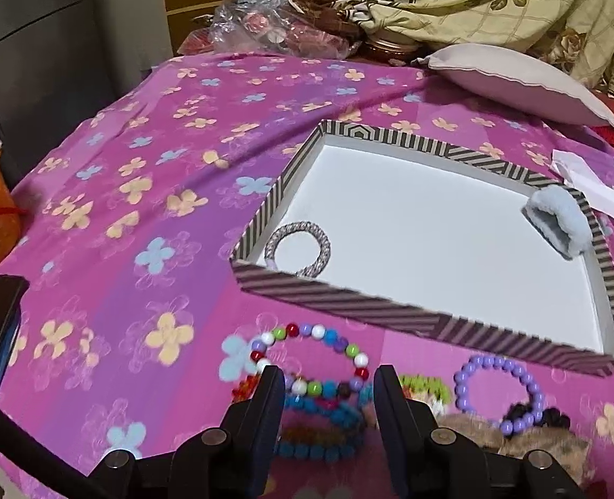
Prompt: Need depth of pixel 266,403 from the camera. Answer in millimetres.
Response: 89 millimetres

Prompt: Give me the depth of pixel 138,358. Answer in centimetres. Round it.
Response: 21 centimetres

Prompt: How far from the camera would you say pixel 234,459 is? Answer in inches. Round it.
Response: 3 inches

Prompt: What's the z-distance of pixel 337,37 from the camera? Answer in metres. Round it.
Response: 0.76 metres

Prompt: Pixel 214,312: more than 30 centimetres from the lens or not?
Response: No

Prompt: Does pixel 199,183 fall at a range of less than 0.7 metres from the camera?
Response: Yes

